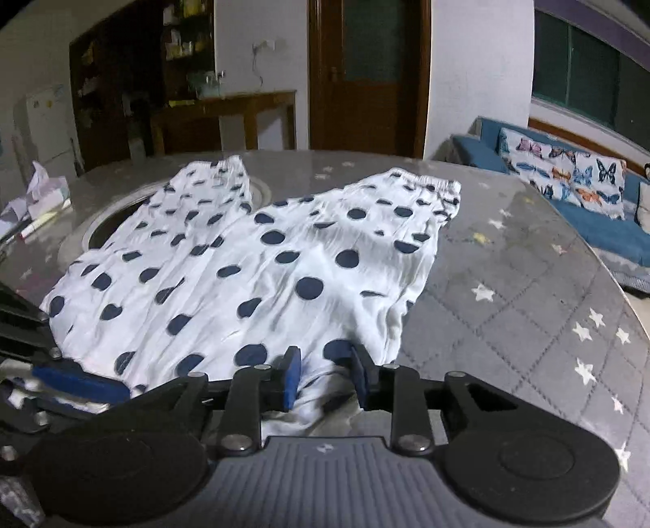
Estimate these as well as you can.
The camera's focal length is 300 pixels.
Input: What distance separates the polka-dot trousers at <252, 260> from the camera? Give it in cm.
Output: about 25.4 cm
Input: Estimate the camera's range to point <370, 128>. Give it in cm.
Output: about 225.2 cm
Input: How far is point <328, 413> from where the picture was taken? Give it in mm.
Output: about 139 mm
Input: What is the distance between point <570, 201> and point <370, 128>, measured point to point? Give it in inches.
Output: about 65.4 in
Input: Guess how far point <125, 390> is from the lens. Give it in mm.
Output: about 135 mm
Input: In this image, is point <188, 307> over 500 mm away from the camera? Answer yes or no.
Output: no
